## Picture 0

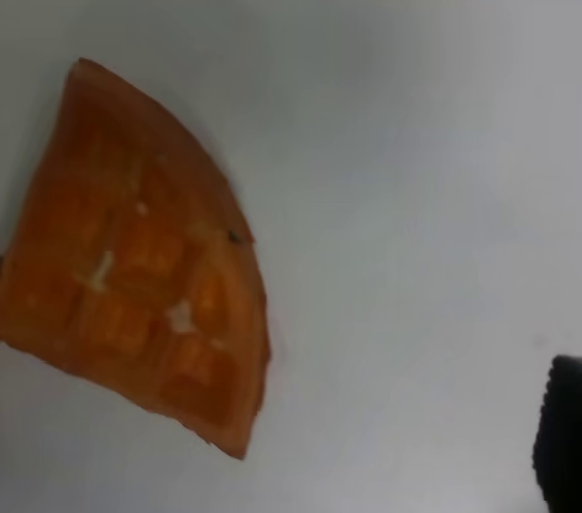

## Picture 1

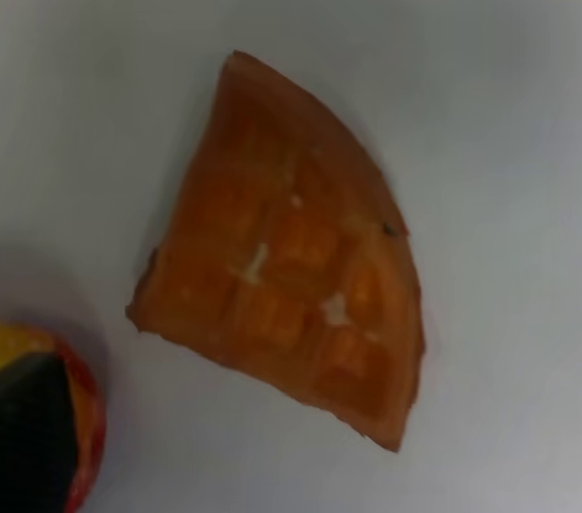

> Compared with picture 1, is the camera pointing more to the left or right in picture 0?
Right.
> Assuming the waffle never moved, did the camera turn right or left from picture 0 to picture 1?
Left.
